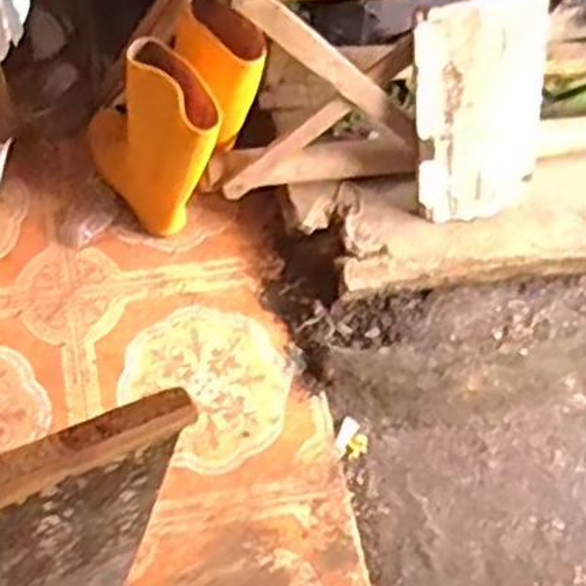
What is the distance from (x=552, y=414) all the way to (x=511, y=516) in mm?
200

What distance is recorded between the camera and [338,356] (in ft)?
4.891

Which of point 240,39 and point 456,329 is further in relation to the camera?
point 456,329

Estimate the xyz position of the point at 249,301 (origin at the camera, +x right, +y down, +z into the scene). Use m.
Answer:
(-0.079, 0.015, 1.534)

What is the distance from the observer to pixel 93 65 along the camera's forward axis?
1655 mm

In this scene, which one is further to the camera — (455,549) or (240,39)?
(455,549)

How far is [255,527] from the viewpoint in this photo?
1370 mm

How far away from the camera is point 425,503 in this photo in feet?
4.834

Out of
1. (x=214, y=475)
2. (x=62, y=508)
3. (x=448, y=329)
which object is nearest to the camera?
(x=62, y=508)

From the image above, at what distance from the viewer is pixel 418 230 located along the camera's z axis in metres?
1.520

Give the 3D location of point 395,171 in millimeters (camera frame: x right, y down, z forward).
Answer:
(173, -209, 1496)

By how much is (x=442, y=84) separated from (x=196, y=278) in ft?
1.766

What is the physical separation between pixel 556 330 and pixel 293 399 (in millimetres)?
494

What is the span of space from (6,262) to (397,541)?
822mm

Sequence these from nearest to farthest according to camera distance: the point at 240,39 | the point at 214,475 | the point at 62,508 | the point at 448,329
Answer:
the point at 62,508, the point at 240,39, the point at 214,475, the point at 448,329

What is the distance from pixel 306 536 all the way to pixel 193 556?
0.594 ft

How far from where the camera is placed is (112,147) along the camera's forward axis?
1512 mm

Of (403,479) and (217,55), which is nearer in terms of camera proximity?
(217,55)

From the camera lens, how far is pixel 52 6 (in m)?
1.668

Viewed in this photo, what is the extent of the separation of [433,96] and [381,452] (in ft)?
1.950

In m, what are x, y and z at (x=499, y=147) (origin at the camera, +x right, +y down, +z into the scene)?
(0.338, -0.242, 1.456)

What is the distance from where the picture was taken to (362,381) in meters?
1.493

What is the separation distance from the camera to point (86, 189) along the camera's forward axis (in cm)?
158.2
